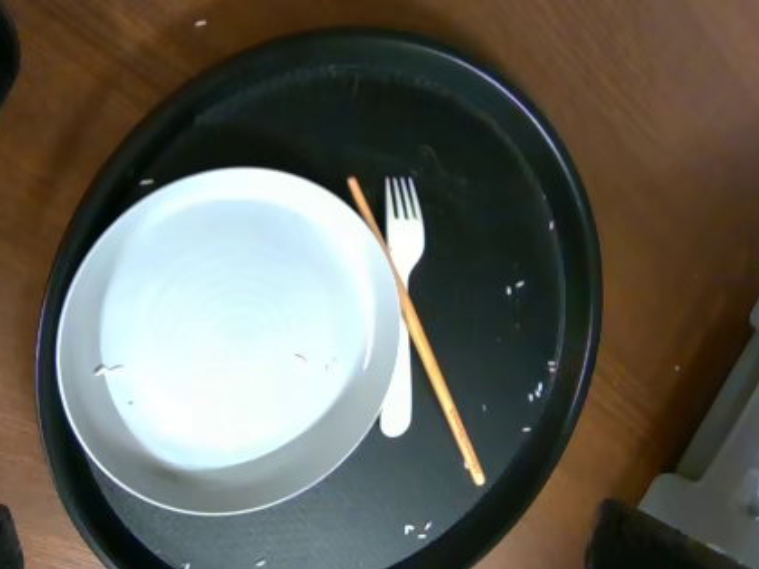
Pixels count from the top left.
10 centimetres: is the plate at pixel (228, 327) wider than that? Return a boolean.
True

